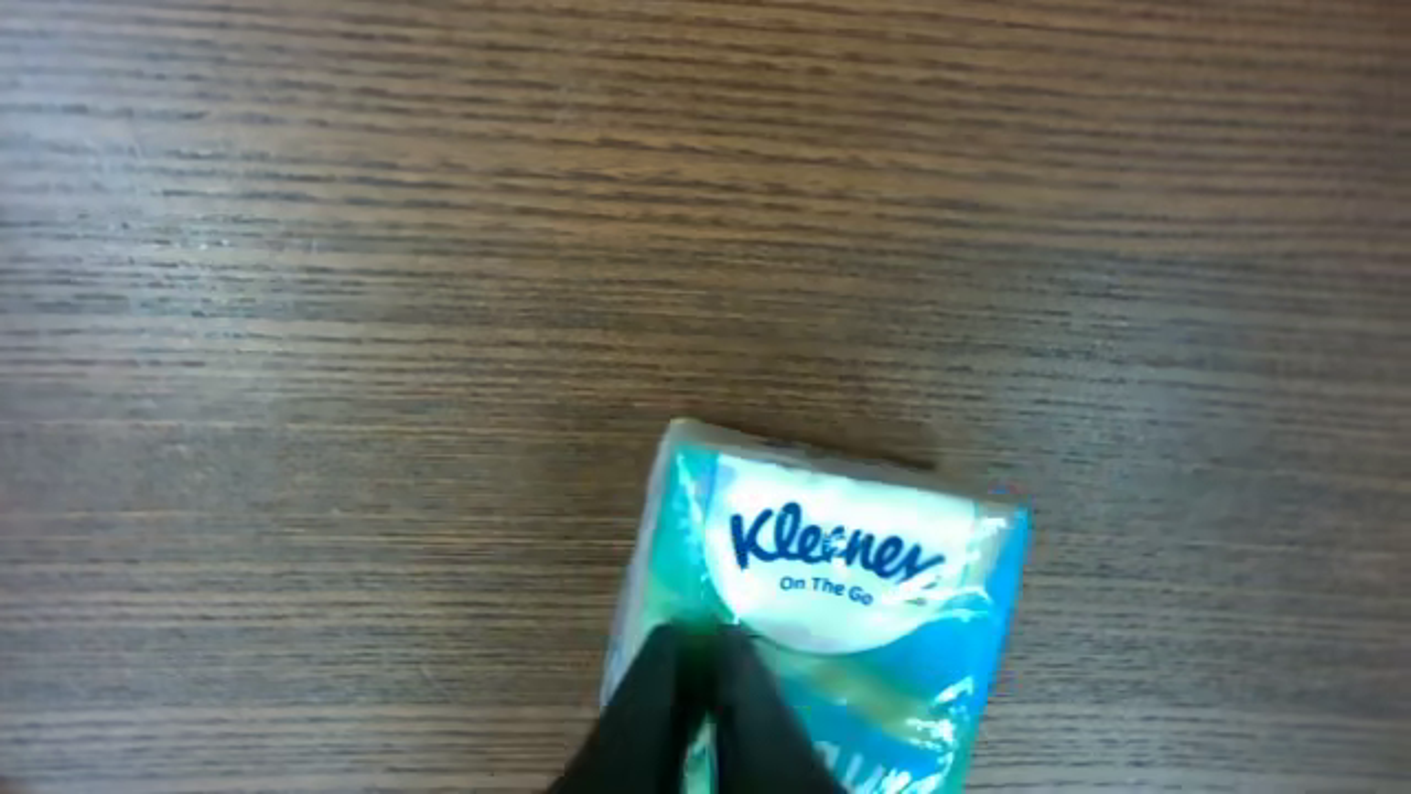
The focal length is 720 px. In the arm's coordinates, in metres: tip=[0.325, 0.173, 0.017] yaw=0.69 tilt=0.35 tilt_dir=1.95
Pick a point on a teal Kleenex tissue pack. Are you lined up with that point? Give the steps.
Teal Kleenex tissue pack: at (827, 607)
Spot straight below the gripper: (679, 583)
Gap right in the image ≈ 0.018 m
Gap up in the image ≈ 0.007 m, after correcting for the viewing angle (in raw pixels, the point is below the landing spot)
Image right, in the arm's axes = (cos(yaw), sin(yaw)) = (cos(0.69), sin(0.69)) = (0.771, 0.637)
Image up, in the arm's axes = (-sin(yaw), cos(yaw)) = (-0.637, 0.771)
Move = gap right × image right + gap up × image up = 0.018 × (0.771, 0.637) + 0.007 × (-0.637, 0.771) = (0.009, 0.017) m
Goal = tip + move = (0.325, 0.173) + (0.009, 0.017) = (0.334, 0.190) m
Length of the move = √(0.009² + 0.017²) = 0.019 m
Lined up (within 0.02 m)? 0.019 < 0.02, so yes
